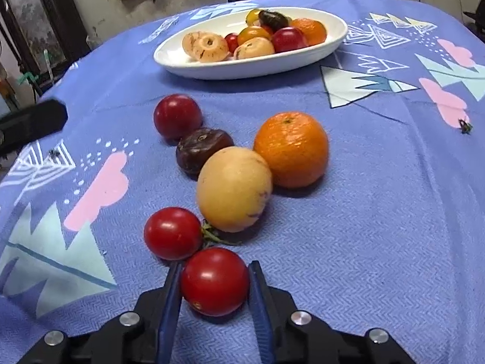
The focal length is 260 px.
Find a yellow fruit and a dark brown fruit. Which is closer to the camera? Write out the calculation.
Yellow fruit: pixel (235, 181), depth: about 12.5 cm
Dark brown fruit: pixel (197, 147), depth: about 17.5 cm
Comparison: 12.5 < 17.5
Answer: yellow fruit
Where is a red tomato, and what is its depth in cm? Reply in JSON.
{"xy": [215, 283], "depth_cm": 10.5}
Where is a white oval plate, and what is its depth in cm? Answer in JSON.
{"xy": [168, 54], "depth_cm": 32.0}
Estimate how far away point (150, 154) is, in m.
0.219
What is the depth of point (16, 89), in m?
1.627
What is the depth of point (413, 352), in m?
0.080
